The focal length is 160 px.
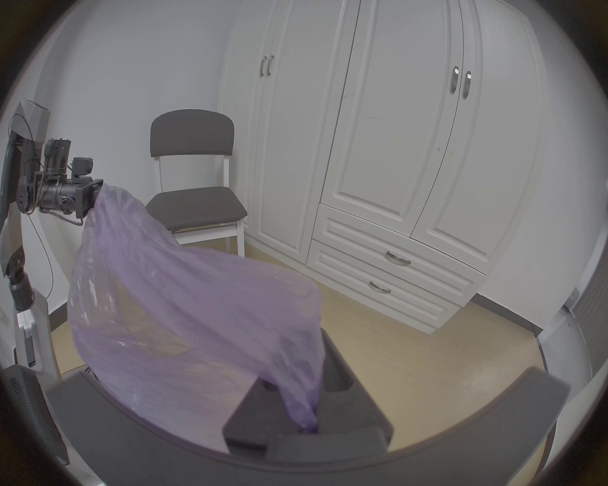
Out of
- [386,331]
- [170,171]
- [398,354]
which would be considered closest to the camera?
[398,354]

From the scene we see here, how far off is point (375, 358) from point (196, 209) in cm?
90.8

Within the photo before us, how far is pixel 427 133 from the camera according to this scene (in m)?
0.396

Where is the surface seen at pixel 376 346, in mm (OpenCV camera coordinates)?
(328, 463, 627)

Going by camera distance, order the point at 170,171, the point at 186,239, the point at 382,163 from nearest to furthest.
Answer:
1. the point at 186,239
2. the point at 382,163
3. the point at 170,171

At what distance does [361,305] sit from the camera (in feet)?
2.714

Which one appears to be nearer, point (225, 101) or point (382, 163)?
point (382, 163)

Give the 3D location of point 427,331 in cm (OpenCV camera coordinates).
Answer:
(65.6, 46.1, 67.7)

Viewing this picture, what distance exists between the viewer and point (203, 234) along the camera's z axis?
1.607ft

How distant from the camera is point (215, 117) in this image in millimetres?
569

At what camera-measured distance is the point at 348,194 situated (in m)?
0.633

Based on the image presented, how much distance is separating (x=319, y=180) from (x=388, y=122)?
1.139 feet

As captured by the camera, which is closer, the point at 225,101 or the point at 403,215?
the point at 403,215

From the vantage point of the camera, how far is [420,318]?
671 mm

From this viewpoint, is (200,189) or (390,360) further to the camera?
(200,189)

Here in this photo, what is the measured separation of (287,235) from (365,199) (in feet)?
1.493

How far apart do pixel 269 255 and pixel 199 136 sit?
0.769 m

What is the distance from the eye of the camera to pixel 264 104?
62.5 cm

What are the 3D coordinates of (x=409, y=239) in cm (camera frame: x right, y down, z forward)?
(41.1, -1.9, 57.0)

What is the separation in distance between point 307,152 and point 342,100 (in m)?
0.254

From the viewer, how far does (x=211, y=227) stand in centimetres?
49.6

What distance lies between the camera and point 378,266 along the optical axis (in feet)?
2.251

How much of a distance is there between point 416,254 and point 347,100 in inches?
25.40
